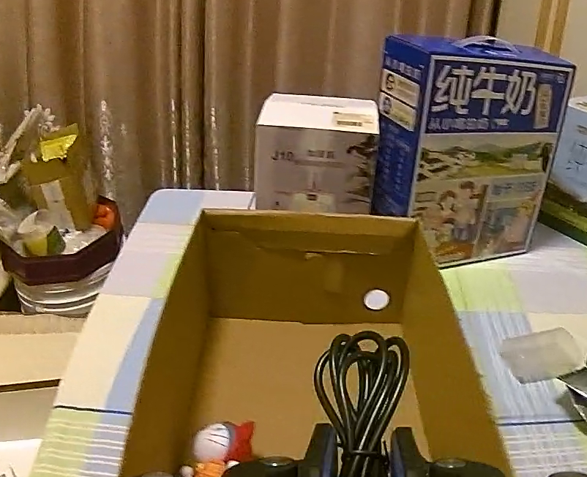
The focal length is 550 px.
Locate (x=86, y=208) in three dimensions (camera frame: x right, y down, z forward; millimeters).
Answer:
(-471, -77, 1181)

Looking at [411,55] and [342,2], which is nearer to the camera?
[411,55]

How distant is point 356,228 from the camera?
51.9cm

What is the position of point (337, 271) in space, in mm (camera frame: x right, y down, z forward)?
(43, 32, 542)

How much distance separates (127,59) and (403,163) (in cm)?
124.7

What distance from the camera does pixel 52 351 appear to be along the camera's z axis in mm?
904

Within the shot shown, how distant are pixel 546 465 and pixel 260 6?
1.456 m

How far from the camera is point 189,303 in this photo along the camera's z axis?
1.543 ft

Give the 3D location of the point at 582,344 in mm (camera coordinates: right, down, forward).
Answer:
(331, 117, 555)

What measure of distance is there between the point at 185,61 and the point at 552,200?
1134 mm

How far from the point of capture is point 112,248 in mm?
1216

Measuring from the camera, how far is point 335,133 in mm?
587

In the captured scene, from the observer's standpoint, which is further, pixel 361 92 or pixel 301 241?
pixel 361 92

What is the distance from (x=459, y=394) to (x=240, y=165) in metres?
1.459

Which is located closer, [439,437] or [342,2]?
[439,437]

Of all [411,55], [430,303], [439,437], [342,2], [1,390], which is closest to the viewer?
[439,437]

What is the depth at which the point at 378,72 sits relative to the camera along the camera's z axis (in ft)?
5.109

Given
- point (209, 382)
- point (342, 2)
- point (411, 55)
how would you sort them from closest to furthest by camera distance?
point (209, 382), point (411, 55), point (342, 2)

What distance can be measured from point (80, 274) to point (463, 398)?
98.7cm

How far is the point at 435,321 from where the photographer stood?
0.435 metres

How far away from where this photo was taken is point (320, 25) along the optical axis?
154.1cm

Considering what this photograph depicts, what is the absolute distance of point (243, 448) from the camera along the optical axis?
0.383 meters

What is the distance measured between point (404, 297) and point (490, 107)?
0.240 m
